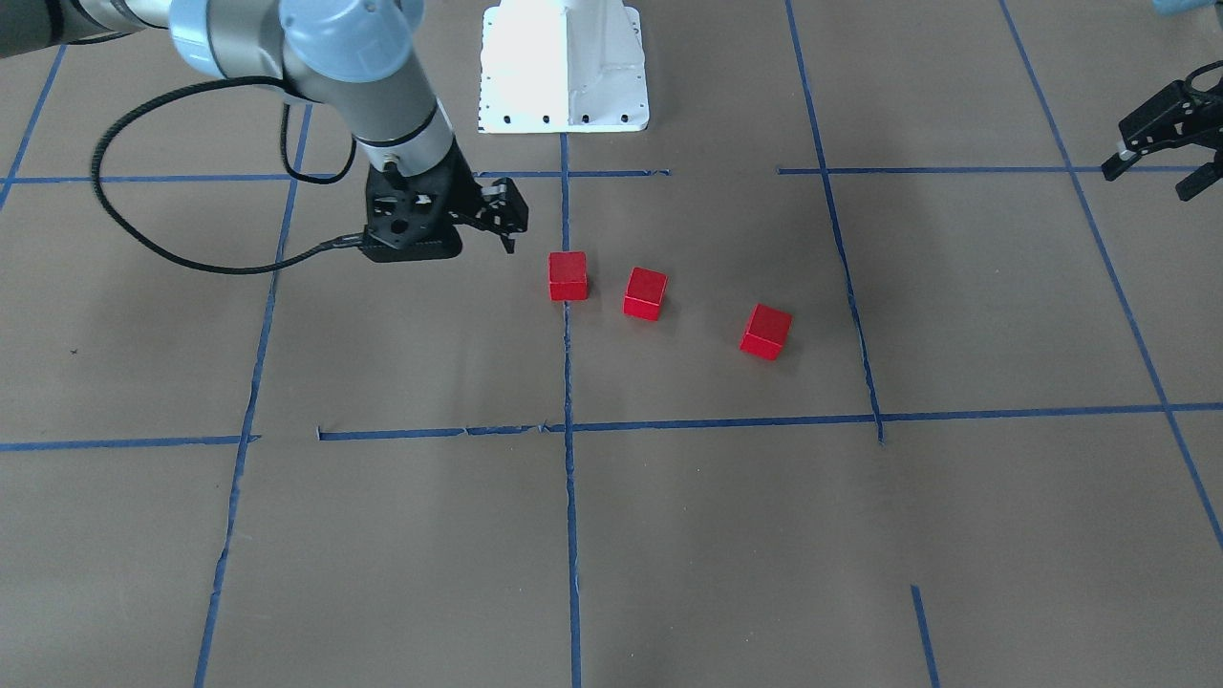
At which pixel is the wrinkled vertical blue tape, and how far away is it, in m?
(830, 205), 0.997 m
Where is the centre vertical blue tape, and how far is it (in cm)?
(573, 551), 77.6 cm
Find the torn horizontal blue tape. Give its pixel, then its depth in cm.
(392, 434), 82.0 cm
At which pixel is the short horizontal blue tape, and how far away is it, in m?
(184, 440), 0.809 m
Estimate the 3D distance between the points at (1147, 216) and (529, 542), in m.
1.045
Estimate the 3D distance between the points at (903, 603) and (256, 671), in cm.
72.1
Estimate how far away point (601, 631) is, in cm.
74.0
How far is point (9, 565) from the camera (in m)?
0.744
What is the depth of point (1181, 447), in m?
0.856
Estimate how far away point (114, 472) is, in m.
0.787
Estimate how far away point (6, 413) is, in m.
0.810
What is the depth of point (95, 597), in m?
0.734
